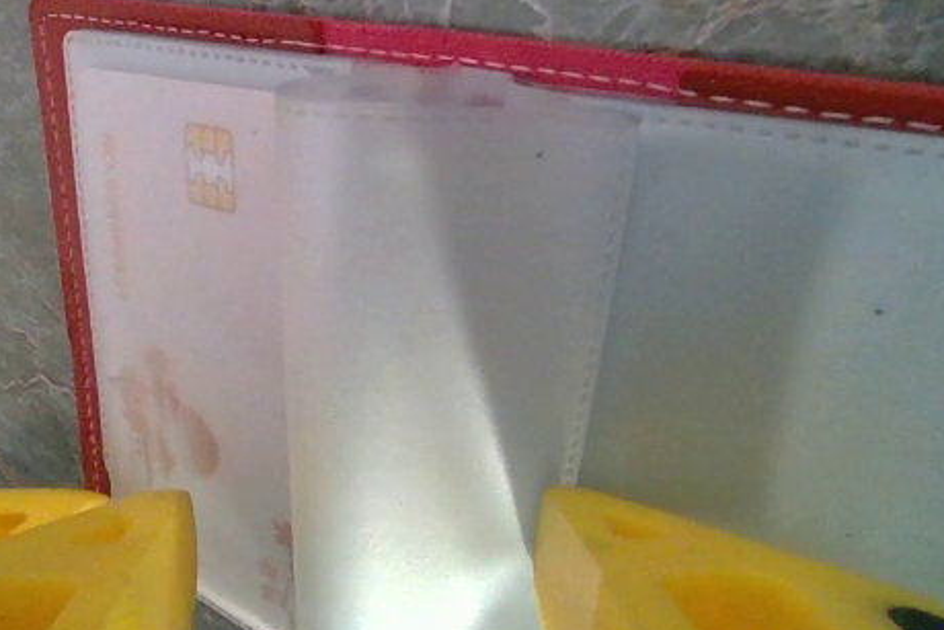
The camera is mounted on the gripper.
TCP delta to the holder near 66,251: 2.1 inches left, 0.2 inches up, 2.4 inches forward
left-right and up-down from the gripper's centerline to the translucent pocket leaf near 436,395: 0.3 inches right, 0.7 inches up
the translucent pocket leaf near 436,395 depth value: 3.5 inches
